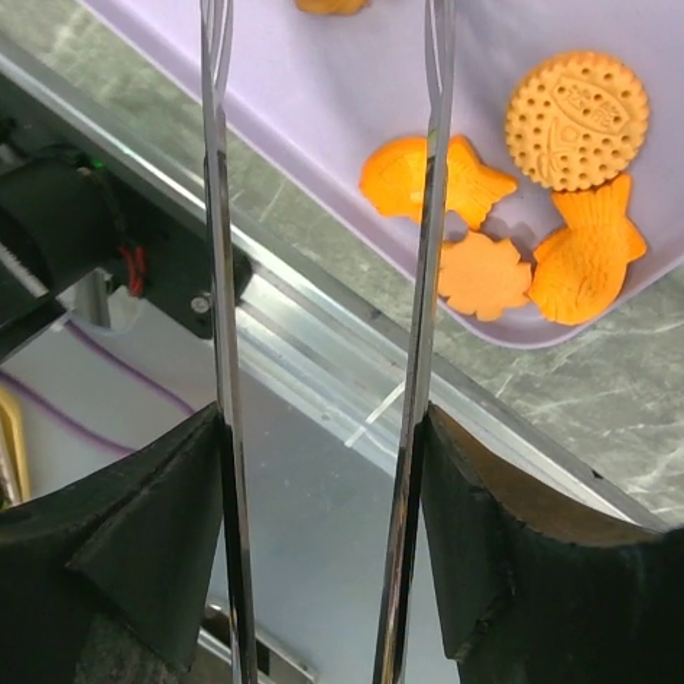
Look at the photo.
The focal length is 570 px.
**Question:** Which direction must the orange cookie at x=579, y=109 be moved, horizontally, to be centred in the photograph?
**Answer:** left

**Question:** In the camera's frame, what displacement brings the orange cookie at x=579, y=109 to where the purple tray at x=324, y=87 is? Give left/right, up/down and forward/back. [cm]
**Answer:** left 9.0cm, up 2.5cm, forward 3.9cm

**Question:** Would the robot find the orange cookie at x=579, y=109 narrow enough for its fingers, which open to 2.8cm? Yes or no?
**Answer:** no

